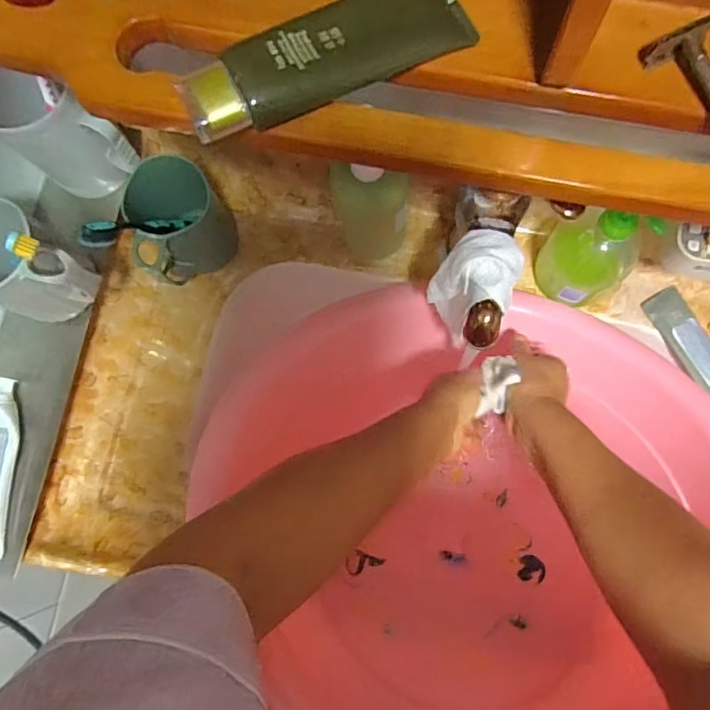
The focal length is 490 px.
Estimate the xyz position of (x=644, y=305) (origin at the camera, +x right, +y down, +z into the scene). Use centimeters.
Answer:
(33.2, -5.5, 54.3)

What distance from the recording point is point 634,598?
10.87 inches

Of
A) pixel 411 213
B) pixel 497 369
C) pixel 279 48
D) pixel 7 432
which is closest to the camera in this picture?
pixel 279 48

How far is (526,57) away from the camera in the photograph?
0.29 meters

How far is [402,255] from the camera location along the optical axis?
1.893 feet

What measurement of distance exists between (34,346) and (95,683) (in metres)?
0.47

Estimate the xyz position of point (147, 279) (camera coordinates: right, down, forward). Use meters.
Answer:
(-0.235, -0.084, 0.586)

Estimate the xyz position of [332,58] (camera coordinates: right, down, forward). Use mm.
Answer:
(-11, -163, 285)

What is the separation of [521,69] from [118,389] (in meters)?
0.50

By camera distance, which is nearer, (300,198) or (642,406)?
(642,406)

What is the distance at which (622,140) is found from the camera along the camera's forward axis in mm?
435

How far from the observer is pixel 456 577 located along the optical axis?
1.653 ft

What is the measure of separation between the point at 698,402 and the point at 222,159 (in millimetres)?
553

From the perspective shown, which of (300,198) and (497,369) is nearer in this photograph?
(497,369)

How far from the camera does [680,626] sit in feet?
0.81

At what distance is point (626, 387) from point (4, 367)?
643 millimetres

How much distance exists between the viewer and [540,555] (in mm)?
508

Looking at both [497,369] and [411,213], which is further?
[411,213]

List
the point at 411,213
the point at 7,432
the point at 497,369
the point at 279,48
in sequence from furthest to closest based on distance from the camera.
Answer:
the point at 411,213
the point at 7,432
the point at 497,369
the point at 279,48

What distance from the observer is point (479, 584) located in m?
0.50

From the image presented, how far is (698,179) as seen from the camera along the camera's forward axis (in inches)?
10.72

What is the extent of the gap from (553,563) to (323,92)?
1.600ft

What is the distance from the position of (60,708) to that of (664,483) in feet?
1.61
